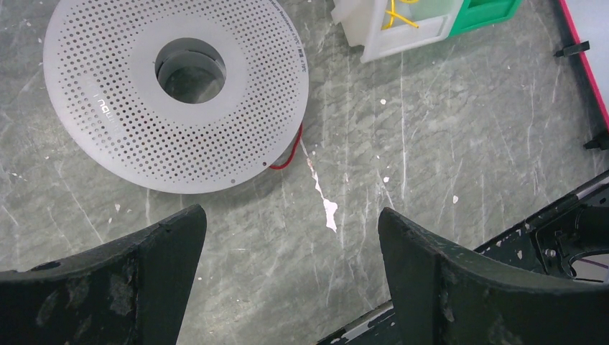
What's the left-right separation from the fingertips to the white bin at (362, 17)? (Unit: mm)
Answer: Right: 60 mm.
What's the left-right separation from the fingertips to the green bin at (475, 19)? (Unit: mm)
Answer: Right: 208 mm.
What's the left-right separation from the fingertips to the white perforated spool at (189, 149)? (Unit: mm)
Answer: Left: 87 mm.
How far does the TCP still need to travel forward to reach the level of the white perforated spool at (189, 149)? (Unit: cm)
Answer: Roughly 9.1 cm.
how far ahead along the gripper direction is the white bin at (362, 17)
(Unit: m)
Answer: Roughly 0.225 m.
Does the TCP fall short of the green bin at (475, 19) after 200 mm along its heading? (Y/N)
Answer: Y.
